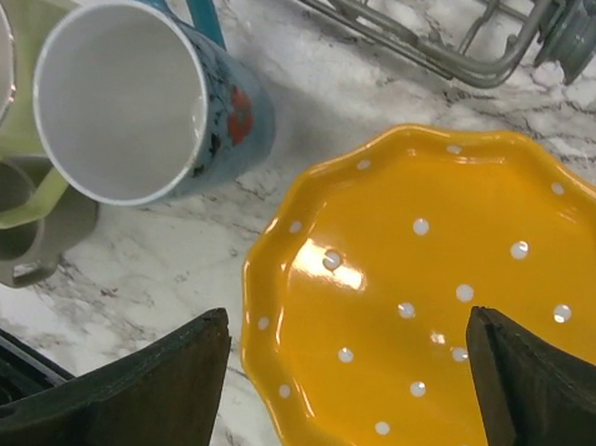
<question>If this photo were rotated 180 degrees, which would then sit nearer the bottom edge, the round blue ceramic mug at pixel (150, 116) or the pale yellow glazed mug at pixel (11, 15)?</question>
<answer>the pale yellow glazed mug</answer>
<question>If the pale yellow glazed mug at pixel (11, 15) were nudged slightly rightward in the image, would it get farther sideways from the round blue ceramic mug at pixel (150, 116)?</question>
<answer>no</answer>
<question>To have a horizontal scan of the image reach the round blue ceramic mug at pixel (150, 116) only after the pale yellow glazed mug at pixel (11, 15), should it begin at the right or left edge?</question>
<answer>left</answer>
